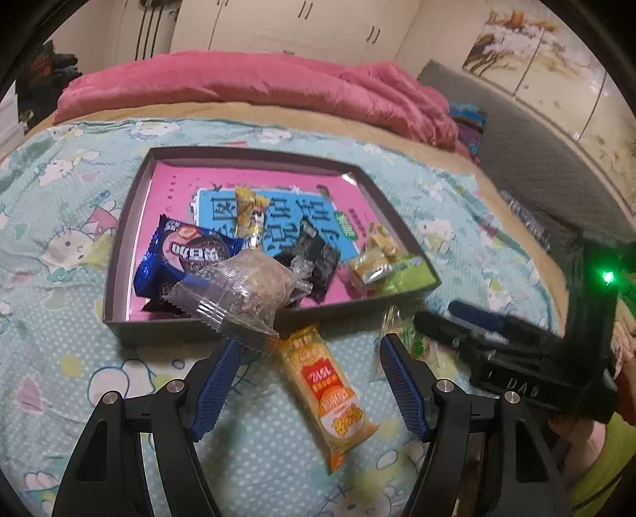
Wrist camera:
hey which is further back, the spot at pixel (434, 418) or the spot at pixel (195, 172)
the spot at pixel (195, 172)
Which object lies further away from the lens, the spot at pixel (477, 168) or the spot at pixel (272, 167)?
the spot at pixel (477, 168)
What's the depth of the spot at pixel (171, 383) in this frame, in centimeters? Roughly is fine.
approximately 7 cm
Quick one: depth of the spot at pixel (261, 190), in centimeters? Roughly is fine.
approximately 28 cm
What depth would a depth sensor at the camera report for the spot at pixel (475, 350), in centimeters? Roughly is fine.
approximately 11 cm
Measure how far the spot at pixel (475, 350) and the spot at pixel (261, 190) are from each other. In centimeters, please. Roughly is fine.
approximately 27 cm
